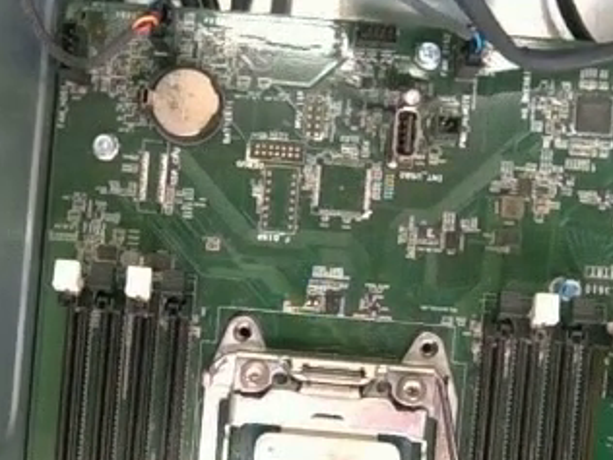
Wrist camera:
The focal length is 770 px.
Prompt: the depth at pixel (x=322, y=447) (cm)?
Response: 21.9 centimetres

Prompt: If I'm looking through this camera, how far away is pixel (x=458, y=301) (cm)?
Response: 23.1 centimetres

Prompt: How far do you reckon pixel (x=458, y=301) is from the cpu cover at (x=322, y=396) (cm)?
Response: 5.0 centimetres

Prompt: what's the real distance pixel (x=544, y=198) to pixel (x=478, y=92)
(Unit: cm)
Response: 3.8 centimetres

